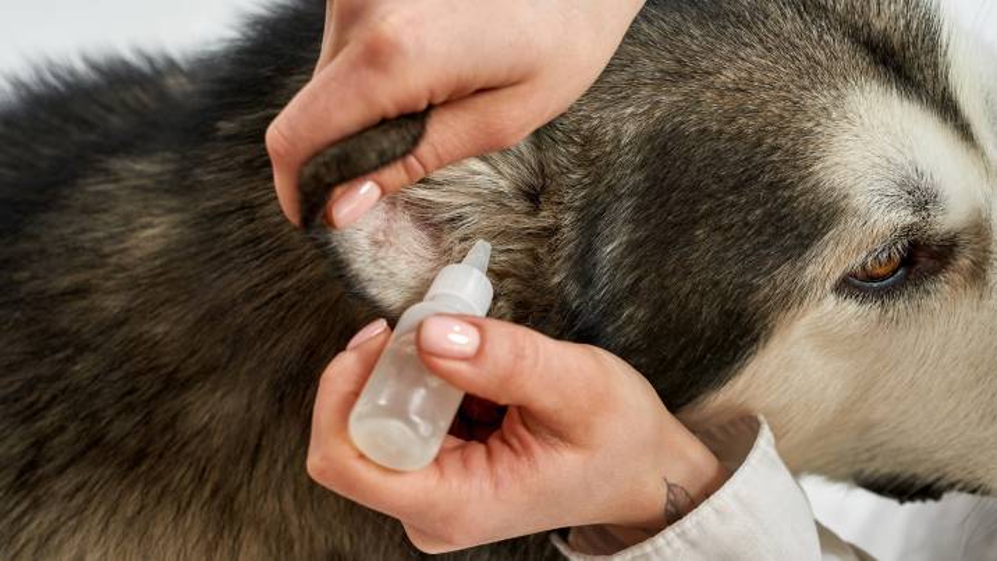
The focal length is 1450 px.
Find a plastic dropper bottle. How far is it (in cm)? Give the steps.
Position in the image: (405, 380)
Opposite edges: (380, 464), (478, 241)
Apparent size = √((478 - 380)² + (464 - 241)²) = 244 px
Real size ≈ 6.6 cm
Depth = focal length · real size / apparent size = 1450 · 6.6 / 244 = 39.2 cm
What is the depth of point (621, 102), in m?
0.504
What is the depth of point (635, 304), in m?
0.509
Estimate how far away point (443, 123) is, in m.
0.384
